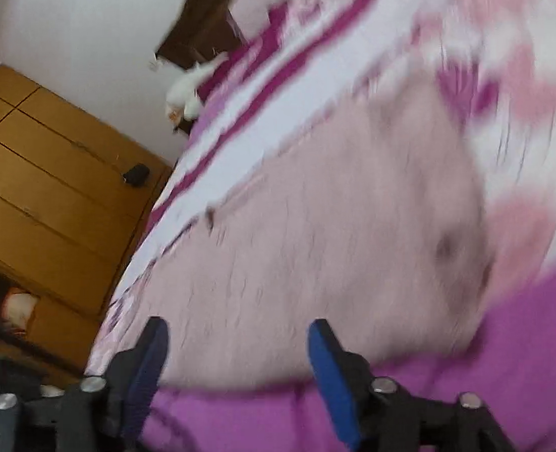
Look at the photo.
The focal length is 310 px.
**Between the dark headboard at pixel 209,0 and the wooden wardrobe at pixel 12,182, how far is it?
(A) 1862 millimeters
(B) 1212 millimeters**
A

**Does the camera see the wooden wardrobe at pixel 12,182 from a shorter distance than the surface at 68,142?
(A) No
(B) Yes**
B

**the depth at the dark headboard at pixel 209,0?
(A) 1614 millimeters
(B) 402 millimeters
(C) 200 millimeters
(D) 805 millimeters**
A

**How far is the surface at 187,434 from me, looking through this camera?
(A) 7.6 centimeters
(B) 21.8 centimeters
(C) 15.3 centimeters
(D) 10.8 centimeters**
B

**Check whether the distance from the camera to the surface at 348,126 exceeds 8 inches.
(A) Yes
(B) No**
A

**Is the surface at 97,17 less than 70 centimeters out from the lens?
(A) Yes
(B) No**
B

